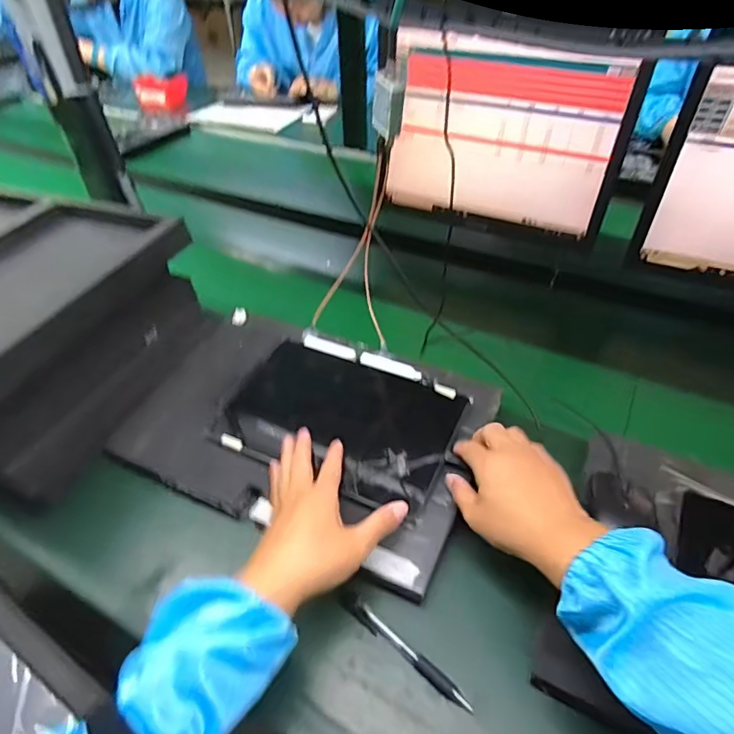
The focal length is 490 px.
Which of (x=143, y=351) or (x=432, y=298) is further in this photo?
(x=432, y=298)

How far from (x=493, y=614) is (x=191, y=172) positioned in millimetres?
1344

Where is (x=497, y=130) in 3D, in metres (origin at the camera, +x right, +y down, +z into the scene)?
(0.184, -0.333, 0.691)

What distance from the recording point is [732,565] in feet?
2.017

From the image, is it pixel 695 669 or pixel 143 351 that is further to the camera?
pixel 143 351

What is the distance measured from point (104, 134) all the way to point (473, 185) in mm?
508

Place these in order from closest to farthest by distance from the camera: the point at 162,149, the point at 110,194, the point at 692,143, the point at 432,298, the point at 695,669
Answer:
the point at 695,669 → the point at 692,143 → the point at 110,194 → the point at 432,298 → the point at 162,149

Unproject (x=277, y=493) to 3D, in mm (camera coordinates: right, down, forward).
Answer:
(-84, 119, 463)

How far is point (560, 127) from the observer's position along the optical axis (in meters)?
0.660

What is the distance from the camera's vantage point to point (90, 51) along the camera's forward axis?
5.205 feet

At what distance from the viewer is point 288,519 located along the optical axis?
0.416 metres

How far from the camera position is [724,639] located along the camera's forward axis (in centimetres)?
29.1

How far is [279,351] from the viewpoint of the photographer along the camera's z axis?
63.0 centimetres

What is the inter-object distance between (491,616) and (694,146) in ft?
1.912

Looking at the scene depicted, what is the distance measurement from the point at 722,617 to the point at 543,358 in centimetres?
38.4

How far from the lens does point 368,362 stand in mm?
604

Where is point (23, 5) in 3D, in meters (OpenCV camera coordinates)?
(-0.350, -0.369, 0.501)

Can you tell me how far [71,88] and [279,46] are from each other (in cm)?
111.0

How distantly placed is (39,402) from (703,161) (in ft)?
2.581

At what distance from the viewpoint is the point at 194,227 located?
1.456 meters

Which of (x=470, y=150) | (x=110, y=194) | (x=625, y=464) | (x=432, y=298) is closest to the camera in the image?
(x=625, y=464)

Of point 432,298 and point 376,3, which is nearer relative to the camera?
point 376,3

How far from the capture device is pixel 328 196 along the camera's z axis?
141.5cm
